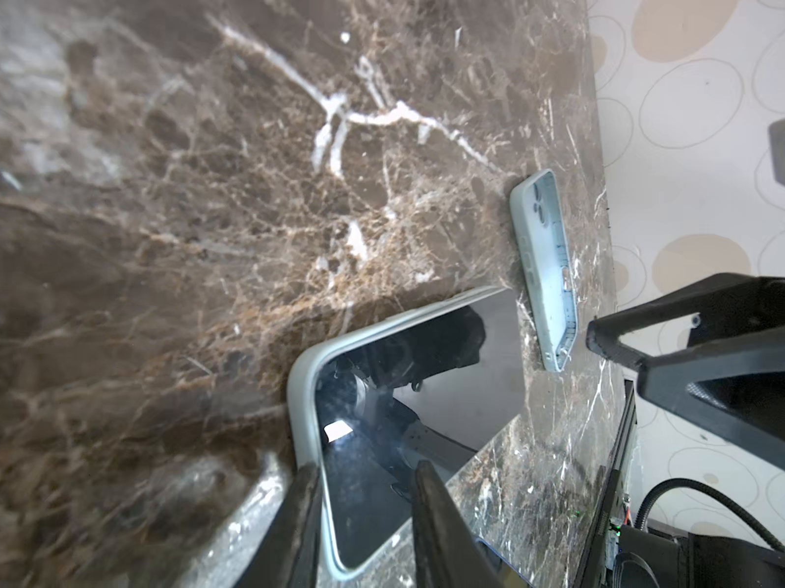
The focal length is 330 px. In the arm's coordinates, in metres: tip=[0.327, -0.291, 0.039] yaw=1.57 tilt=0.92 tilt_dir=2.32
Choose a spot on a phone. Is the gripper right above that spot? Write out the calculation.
Phone: pixel (404, 393)
Spot straight below the gripper: (327, 468)
Gap right in the image ≈ 0.039 m
Gap up in the image ≈ 0.017 m
Image right, in the arm's axes = (cos(yaw), sin(yaw)) = (cos(1.57), sin(1.57)) = (0.001, 1.000)
Image up, in the arm's axes = (-sin(yaw), cos(yaw)) = (-1.000, 0.001)
Move = gap right × image right + gap up × image up = 0.039 × (0.001, 1.000) + 0.017 × (-1.000, 0.001) = (-0.017, 0.039) m
Target = tip + move = (0.327, -0.291) + (-0.017, 0.039) = (0.310, -0.252) m
Length of the move = √((-0.017)² + 0.039²) = 0.043 m
Lined up (within 0.02 m)? 0.043 ≥ 0.02, so no
